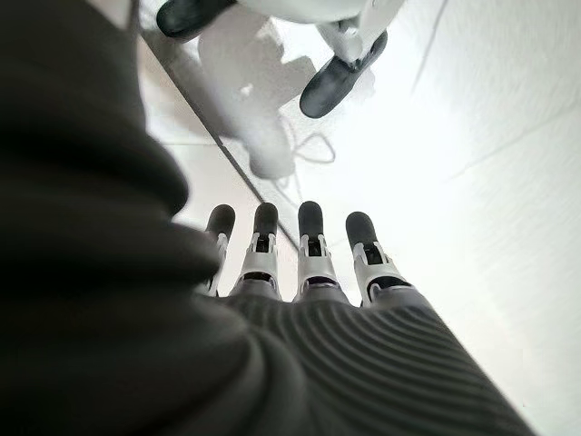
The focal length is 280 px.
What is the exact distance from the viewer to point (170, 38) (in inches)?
22.71

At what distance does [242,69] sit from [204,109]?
10.9 cm

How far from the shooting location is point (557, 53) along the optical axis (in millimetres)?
454

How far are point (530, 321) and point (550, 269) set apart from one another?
105mm

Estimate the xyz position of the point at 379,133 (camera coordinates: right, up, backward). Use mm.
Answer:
(202, 124, -533)

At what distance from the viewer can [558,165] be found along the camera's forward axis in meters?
0.48

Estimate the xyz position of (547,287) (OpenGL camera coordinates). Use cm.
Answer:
(49.8, -15.6, -52.6)

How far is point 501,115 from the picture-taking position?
0.49 meters

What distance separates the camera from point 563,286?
520 mm

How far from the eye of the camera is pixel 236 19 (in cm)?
56.0

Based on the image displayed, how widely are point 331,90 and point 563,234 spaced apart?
471mm

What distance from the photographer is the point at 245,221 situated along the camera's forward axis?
43.1 centimetres

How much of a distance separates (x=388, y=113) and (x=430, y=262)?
0.30 metres

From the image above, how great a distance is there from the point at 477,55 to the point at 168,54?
555 millimetres

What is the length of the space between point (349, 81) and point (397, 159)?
16.7 cm

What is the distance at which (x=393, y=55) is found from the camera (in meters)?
0.51

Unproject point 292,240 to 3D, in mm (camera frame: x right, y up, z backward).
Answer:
(46, -82, -592)

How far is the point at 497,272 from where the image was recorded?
1.770 ft
